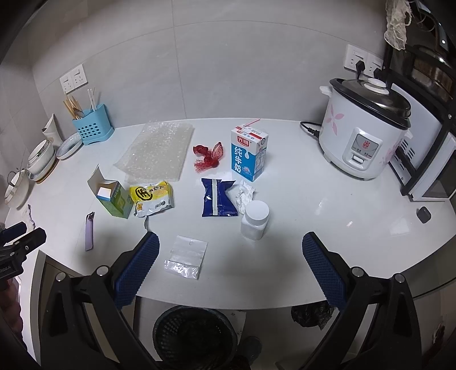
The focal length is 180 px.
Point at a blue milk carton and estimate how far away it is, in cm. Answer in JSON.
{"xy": [249, 143], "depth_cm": 32.4}
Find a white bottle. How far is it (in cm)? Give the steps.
Location: (254, 221)
Endpoints: (243, 215), (266, 223)
Apparent span = sqrt((266 - 243)^2 + (223 - 215)^2) = 24 px
Real span: about 3.8 cm
Depth = focal length * real span / apparent span = 180 * 3.8 / 24 = 28.5 cm
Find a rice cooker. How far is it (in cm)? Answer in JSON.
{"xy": [364, 125], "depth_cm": 27.7}
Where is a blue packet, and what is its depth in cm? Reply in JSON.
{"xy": [217, 203], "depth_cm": 33.4}
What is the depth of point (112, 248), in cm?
28.3
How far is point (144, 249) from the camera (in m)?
0.083
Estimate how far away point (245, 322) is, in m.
0.813
